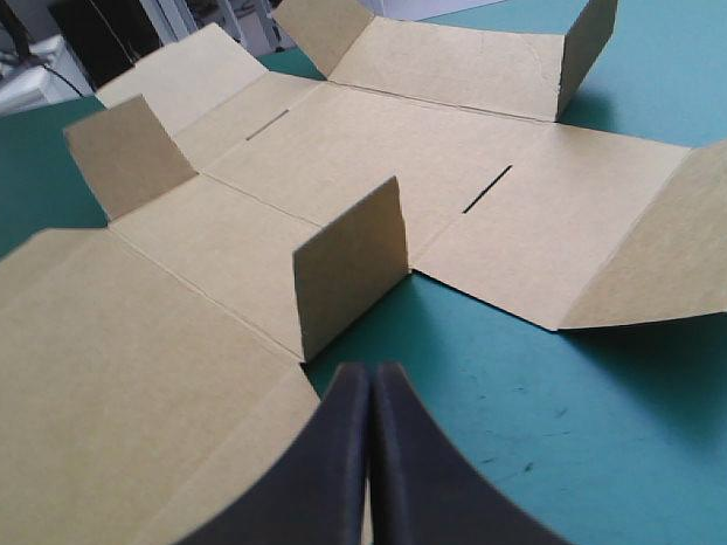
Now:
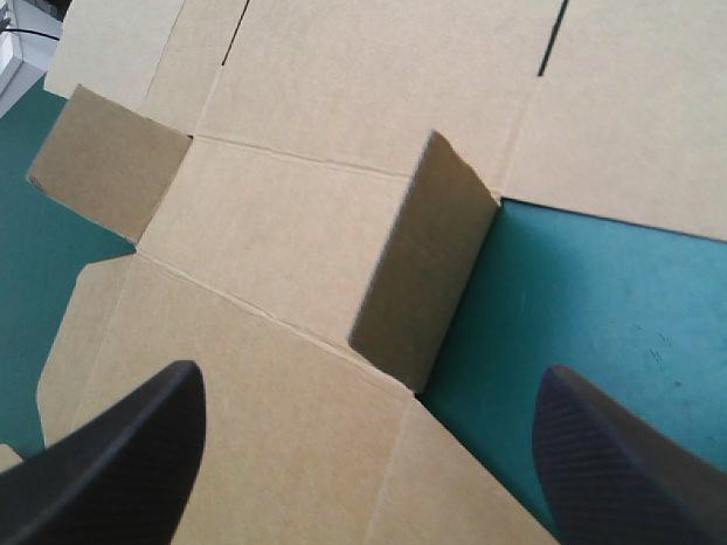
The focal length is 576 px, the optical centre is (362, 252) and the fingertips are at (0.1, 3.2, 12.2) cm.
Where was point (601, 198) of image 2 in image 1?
[475, 285]
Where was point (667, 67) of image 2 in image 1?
[540, 230]
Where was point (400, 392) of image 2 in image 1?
[289, 360]
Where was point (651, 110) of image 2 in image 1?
[522, 249]
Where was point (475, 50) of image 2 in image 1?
[429, 188]
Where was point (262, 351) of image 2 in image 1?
[186, 316]
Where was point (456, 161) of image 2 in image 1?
[397, 208]
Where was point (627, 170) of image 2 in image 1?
[496, 275]
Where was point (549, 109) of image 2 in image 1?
[463, 231]
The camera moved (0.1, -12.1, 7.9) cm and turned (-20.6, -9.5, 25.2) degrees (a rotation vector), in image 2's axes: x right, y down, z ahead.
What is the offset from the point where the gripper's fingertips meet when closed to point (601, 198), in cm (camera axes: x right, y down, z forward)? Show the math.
Same point in image 1: (475, 285)
Lens distortion: small
Without the rotation = (475, 285) rotated by (20.6, 9.5, -25.2) degrees = (542, -6)
Disparity in y = -6 - 198 = -204 px
Pixels from centre = -6 - 252 = -258 px
Depth = (focal length × move down - pixels from centre × move ahead) / disparity = (576 × (-12.1) - (-258) × 7.9) / (-204) = (-6969.6 - (-2038.2)) / (-204) = -4931.4 / (-204) = 24.2 cm
Right of the camera = (x - centre x) × depth / focal length = (601 - 362) × 24.2 / 576 = 10.0 cm
Down from the camera = (y - centre y) × depth / focal length = (198 - 252) × 24.2 / 576 = -2.3 cm
Offset = (right, down, depth) - fingertips = (10.0, -2.3, 24.2) - (0.1, 3.2, 12.2) = (9.9, -5.5, 12.0) cm
Is that point where the fingertips would close? no
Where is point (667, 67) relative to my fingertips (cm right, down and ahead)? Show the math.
Same point in image 1: (540, 230)
Lens distortion: small
Without the rotation = (540, 230) rotated by (20.6, 9.5, -25.2) degrees = (594, -108)
Disparity in y = -108 - 67 = -175 px
Pixels from centre = -108 - 252 = -360 px
Depth = (focal length × move down - pixels from centre × move ahead) / disparity = (576 × (-12.1) - (-360) × 7.9) / (-175) = (-6969.6 - (-2844)) / (-175) = -4125.6 / (-175) = 23.6 cm
Right of the camera ≈ 12.3 cm
Down from the camera ≈ -7.5 cm
Offset = (right, down, depth) - fingertips = (12.3, -7.5, 23.6) - (0.1, 3.2, 12.2) = (12.2, -10.7, 11.4) cm
Is that point where the fingertips would close? no
